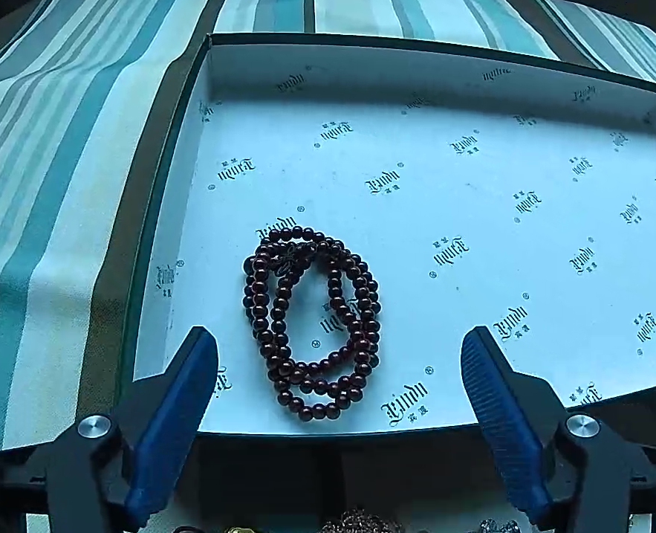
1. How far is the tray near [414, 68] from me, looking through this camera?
25.1 centimetres
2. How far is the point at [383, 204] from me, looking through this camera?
21.4 centimetres
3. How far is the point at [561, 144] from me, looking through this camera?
25.3 centimetres
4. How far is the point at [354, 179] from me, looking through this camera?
22.1 centimetres
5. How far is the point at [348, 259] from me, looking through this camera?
18.1 centimetres
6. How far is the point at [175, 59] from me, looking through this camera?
28.3 centimetres
